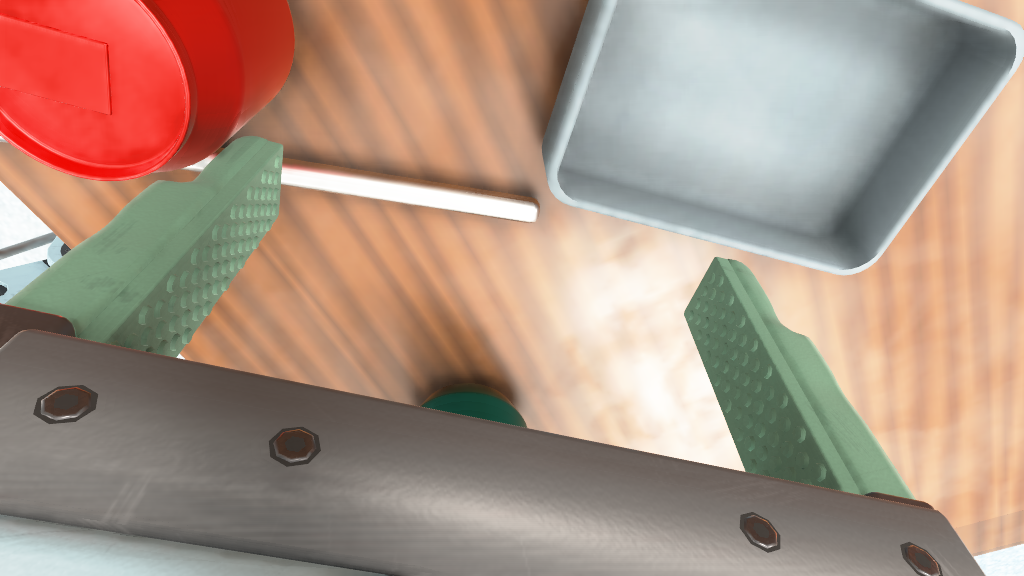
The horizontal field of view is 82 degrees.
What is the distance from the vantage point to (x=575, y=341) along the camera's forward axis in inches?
9.28

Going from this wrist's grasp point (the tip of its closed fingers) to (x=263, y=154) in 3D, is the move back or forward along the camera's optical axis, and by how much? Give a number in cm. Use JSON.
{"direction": "back", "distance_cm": 2.1}

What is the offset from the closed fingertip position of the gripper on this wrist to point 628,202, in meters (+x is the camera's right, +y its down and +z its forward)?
(0.038, -0.013, 0.028)

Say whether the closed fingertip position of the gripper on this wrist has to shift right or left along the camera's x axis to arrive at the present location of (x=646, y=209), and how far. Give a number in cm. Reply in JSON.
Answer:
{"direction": "right", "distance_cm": 4.4}

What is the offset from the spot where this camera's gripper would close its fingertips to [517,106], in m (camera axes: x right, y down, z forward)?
(0.004, -0.043, 0.031)

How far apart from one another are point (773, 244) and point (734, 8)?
0.071m

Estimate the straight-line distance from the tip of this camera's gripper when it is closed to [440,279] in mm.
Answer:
71

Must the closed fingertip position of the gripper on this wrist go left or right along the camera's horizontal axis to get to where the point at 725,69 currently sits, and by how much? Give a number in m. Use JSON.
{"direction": "right", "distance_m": 0.066}

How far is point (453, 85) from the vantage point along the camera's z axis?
0.589ft

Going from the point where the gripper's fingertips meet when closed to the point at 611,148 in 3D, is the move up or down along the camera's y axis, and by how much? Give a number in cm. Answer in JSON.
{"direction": "up", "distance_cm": 3.1}

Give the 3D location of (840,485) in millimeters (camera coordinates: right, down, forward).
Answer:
(53, 32, 95)

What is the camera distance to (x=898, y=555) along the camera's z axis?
68 millimetres

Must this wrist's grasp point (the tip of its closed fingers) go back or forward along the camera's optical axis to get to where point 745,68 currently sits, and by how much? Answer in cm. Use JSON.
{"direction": "forward", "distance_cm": 2.4}

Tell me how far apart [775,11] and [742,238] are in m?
0.065

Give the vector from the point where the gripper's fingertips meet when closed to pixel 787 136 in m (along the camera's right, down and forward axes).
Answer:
(0.091, -0.035, 0.036)

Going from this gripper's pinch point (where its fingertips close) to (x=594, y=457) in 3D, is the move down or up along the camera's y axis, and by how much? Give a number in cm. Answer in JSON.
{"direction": "down", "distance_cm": 3.3}

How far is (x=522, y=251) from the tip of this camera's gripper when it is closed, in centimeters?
6.0

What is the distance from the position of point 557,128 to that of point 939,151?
0.360 ft

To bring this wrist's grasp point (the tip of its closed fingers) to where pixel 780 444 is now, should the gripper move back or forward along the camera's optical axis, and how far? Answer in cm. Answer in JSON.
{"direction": "back", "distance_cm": 4.0}

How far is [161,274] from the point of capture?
9.1 cm
